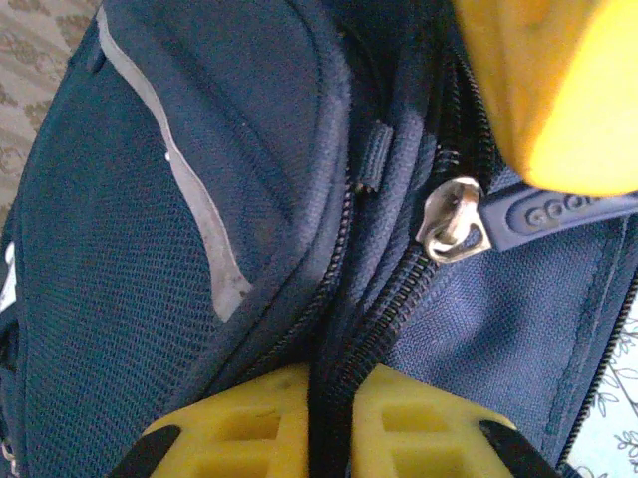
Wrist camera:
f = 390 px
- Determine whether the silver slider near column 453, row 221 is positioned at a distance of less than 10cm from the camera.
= yes
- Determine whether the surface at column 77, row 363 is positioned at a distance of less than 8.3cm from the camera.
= no
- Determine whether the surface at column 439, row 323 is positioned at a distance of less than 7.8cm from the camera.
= no
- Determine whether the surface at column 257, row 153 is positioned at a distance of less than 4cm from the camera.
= no
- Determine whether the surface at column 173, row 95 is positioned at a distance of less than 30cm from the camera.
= yes
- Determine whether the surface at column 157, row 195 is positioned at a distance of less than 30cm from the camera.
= yes
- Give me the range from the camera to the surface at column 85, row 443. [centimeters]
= 10.6
